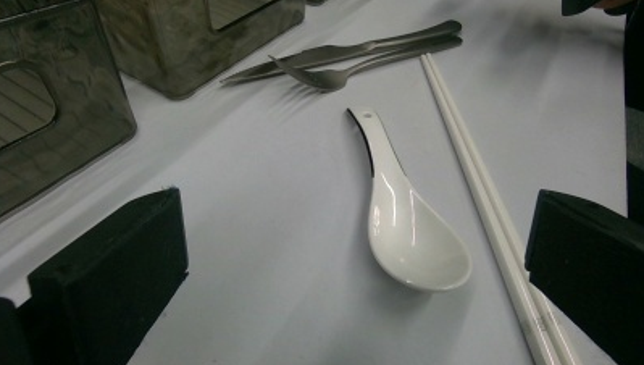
[INFO] depth reading for the surface at column 573, row 165: 22.5 cm
[INFO] depth reading for the surface at column 404, row 202: 18.3 cm
[INFO] depth reading for the surface at column 428, row 25: 32.4 cm
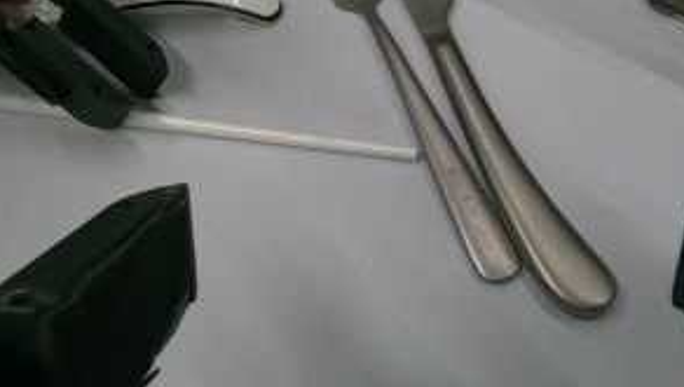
[INFO] depth reading for the surface at column 48, row 235: 17.5 cm
[INFO] depth reading for the surface at column 638, row 120: 15.7 cm
[INFO] depth reading for the surface at column 108, row 134: 19.7 cm
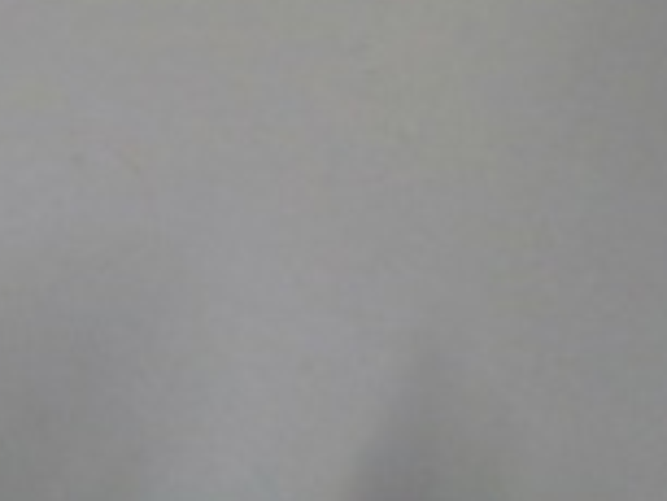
[INFO] depth reading for the surface at column 28, row 93: 19.3 cm
[INFO] depth reading for the surface at column 547, row 220: 20.3 cm
[INFO] depth reading for the surface at column 63, row 437: 14.5 cm
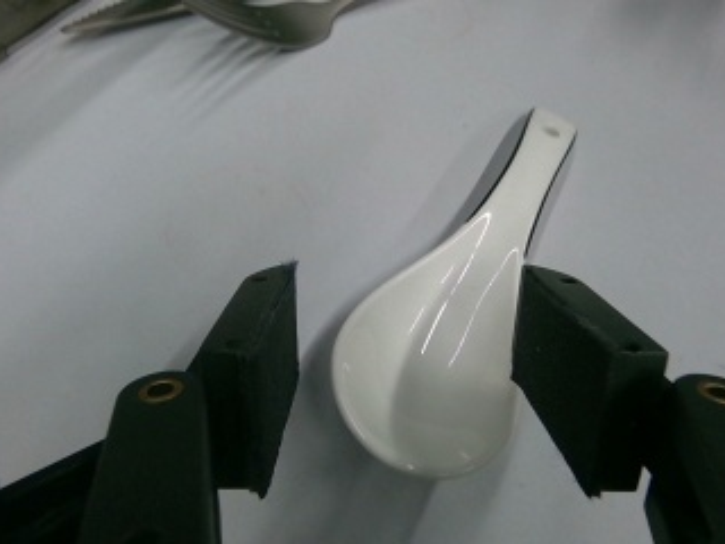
[INFO] depth reading for the surface at column 69, row 481: 6.1 cm
[INFO] depth reading for the surface at column 658, row 266: 15.2 cm
[INFO] depth reading for the surface at column 116, row 370: 11.5 cm
